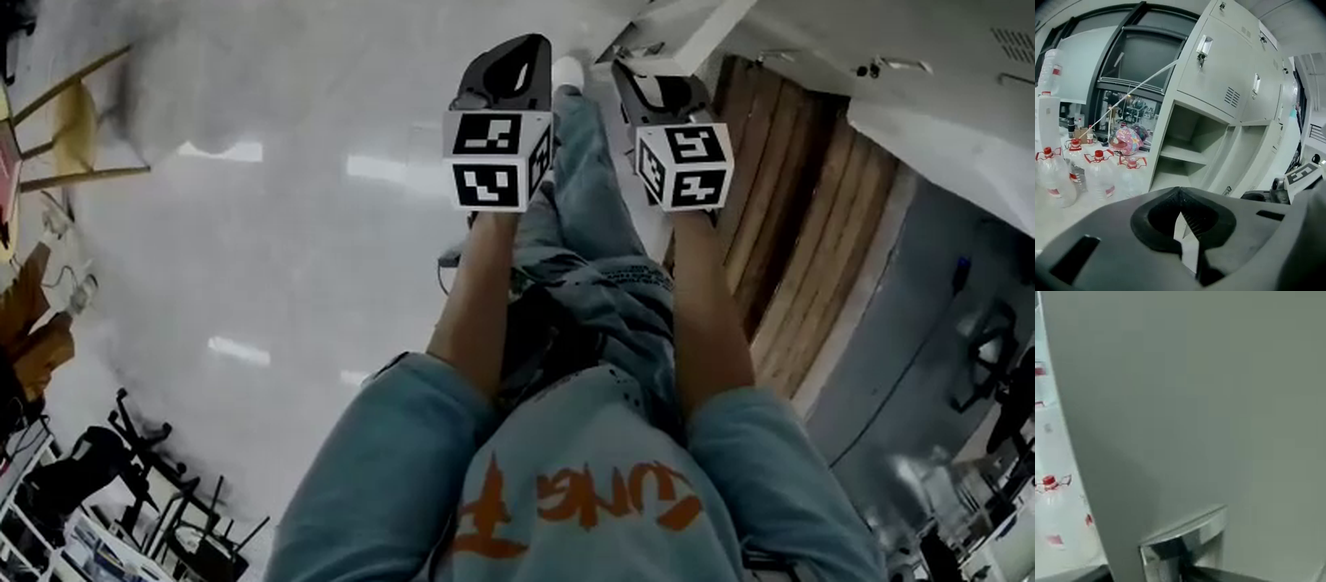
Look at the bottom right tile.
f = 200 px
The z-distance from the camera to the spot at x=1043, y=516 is 85 cm.
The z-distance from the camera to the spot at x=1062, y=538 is 86 cm.
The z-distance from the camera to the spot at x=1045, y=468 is 118 cm.
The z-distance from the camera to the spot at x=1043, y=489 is 88 cm.
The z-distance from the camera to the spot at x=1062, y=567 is 84 cm.
